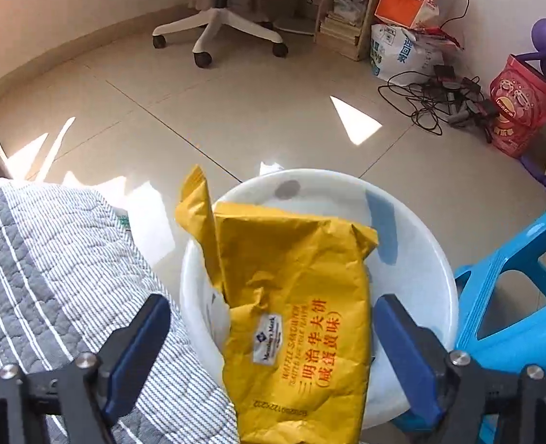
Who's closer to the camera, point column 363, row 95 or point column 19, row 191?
Point column 19, row 191
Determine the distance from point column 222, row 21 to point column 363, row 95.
64.5 cm
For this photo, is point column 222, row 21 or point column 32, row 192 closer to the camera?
Point column 32, row 192
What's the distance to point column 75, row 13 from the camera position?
88.9 cm
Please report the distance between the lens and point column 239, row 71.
94.5 cm
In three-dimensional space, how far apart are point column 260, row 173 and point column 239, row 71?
51.2 cm
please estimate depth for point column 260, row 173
66.0 cm
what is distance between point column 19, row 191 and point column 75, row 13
130.2 cm
